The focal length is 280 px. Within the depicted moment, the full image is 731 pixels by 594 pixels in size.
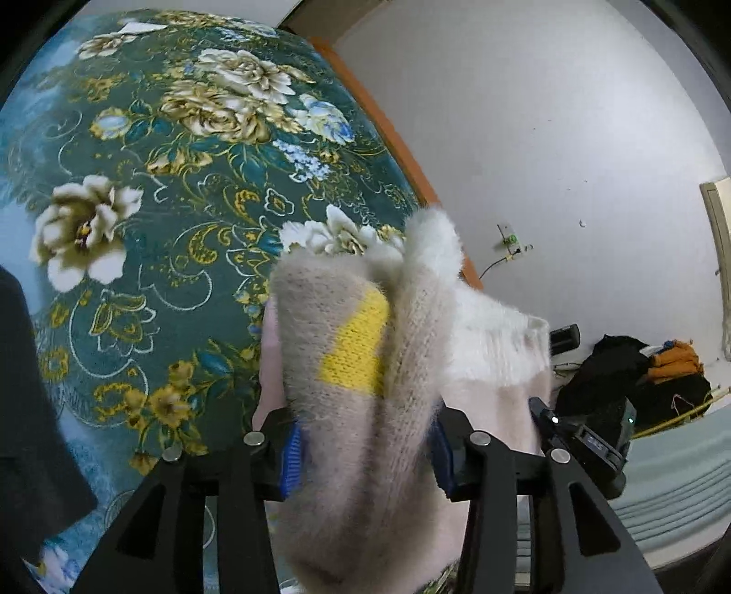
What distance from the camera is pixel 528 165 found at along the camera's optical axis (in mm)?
1243

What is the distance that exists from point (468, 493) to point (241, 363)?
276 millimetres

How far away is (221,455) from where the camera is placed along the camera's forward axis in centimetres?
7.4

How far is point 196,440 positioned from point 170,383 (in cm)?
6.3

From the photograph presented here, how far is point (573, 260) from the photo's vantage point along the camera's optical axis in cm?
130.9

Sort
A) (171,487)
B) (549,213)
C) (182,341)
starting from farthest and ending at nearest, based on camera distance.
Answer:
(549,213)
(182,341)
(171,487)

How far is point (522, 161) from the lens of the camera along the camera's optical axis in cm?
125.5

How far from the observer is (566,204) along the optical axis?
1.206m

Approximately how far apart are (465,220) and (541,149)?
2.244ft

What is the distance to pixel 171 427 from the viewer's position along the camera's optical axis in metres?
0.210

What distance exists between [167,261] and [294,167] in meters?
0.283

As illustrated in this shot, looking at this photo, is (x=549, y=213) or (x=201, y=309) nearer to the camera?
(x=201, y=309)

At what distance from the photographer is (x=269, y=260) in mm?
351

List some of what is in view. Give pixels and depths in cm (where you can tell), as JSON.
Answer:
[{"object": "white wall", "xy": [548, 137], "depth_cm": 109.2}, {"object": "bed", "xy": [137, 238], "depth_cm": 23.0}, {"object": "sweater", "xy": [347, 366]}]

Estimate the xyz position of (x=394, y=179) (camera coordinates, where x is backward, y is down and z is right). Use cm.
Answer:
(-66.5, -34.9, 7.5)

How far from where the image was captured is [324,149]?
19.85 inches

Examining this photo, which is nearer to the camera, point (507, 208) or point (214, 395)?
point (214, 395)

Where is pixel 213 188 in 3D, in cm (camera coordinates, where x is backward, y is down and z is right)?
(-31.4, -17.1, -20.7)
